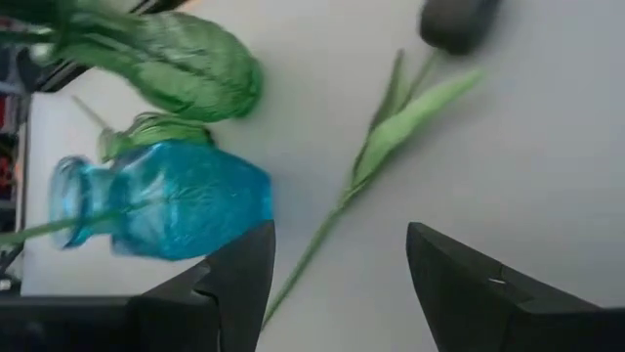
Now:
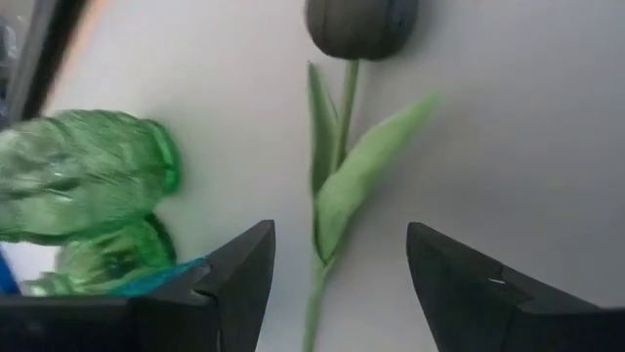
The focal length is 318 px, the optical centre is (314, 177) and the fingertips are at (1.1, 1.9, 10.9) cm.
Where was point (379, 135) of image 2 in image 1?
[437, 90]
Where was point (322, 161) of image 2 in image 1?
[387, 107]
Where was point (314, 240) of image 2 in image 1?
[355, 166]
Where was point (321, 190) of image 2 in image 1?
[378, 126]
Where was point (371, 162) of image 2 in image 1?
[425, 108]
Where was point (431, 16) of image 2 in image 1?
[506, 21]
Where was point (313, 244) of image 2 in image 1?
[352, 169]
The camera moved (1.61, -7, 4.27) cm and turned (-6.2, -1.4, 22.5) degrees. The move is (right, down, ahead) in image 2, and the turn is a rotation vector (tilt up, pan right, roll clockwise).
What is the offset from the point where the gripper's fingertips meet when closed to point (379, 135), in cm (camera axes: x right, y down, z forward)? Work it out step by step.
Same point in image 1: (437, 90)
Lens distortion: small
With the camera's turn undone = (437, 90) rotated by (6.2, 1.4, -22.5) degrees = (400, 7)
Shift in y = 7 - 135 = -128 px
Pixels from centre = 7 - 177 = -170 px
Depth = (focal length * move down - pixels from centre * move ahead) / shift = (318 * (-7) - (-170) * 4.27) / (-128) = (-2226 - (-725.9)) / (-128) = -1500.1 / (-128) = 11.7 cm
Right of the camera = (x - centre x) * depth / focal length = (379 - 314) * 11.7 / 318 = 2.4 cm
Down from the camera = (y - centre y) * depth / focal length = (135 - 177) * 11.7 / 318 = -1.5 cm
From the fingertips = (right, down, depth) - fingertips = (2.4, -1.5, 11.7) - (1.1, 1.9, 10.9) = (1.3, -3.4, 0.8) cm
If I closed now, would that point be between the fingertips? no
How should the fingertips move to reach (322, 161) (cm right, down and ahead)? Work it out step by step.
Same point in image 1: (387, 107)
Lens distortion: small
With the camera's turn undone = (387, 107) rotated by (6.2, 1.4, -22.5) degrees = (357, 45)
Shift in y = 45 - 161 = -116 px
Pixels from centre = 45 - 177 = -132 px
Depth = (focal length * move down - pixels from centre * move ahead) / shift = (318 * (-7) - (-132) * 4.27) / (-116) = (-2226 - (-563.64)) / (-116) = -1662.36 / (-116) = 14.3 cm
Right of the camera = (x - centre x) * depth / focal length = (322 - 314) * 14.3 / 318 = 0.4 cm
Down from the camera = (y - centre y) * depth / focal length = (161 - 177) * 14.3 / 318 = -0.7 cm
From the fingertips = (right, down, depth) - fingertips = (0.4, -0.7, 14.3) - (1.1, 1.9, 10.9) = (-0.7, -2.6, 3.4) cm
If I closed now, would that point be between the fingertips? no
